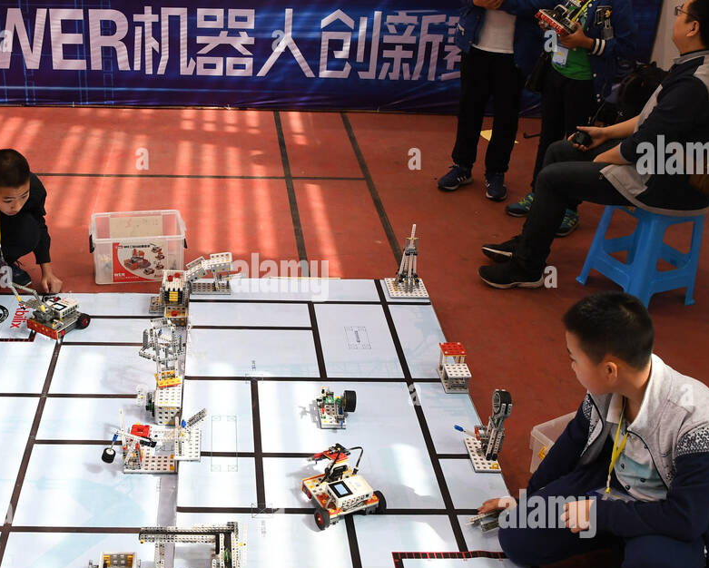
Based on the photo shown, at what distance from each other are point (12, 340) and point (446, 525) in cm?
264

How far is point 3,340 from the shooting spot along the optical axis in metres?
4.95

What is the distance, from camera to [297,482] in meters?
4.09

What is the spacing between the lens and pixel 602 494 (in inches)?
142

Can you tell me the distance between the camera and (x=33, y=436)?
427 cm

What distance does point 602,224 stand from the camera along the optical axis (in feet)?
19.6

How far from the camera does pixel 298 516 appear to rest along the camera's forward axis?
3901 mm

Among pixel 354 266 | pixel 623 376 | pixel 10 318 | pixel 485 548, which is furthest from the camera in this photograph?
pixel 354 266

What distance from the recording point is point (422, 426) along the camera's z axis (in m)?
4.56

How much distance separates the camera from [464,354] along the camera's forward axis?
5.01 meters

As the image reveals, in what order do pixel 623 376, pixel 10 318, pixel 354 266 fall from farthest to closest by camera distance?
pixel 354 266 → pixel 10 318 → pixel 623 376

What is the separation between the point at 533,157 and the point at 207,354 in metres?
4.30

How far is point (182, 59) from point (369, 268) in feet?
11.2

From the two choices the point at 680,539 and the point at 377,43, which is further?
the point at 377,43

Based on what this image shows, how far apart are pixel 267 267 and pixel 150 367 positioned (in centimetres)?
136

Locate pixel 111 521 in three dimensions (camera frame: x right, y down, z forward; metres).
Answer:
(-1.07, 1.04, 3.85)

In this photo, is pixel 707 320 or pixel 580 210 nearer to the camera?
pixel 707 320

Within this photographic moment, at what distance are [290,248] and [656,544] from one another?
3.51 m

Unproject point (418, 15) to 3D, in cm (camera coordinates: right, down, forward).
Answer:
(57, -242, 834)

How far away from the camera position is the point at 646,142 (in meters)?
5.31

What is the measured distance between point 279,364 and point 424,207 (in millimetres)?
2612

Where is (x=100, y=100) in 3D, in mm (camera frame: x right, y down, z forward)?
(-2379, -1721, 8359)

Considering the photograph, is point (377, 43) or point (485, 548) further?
point (377, 43)
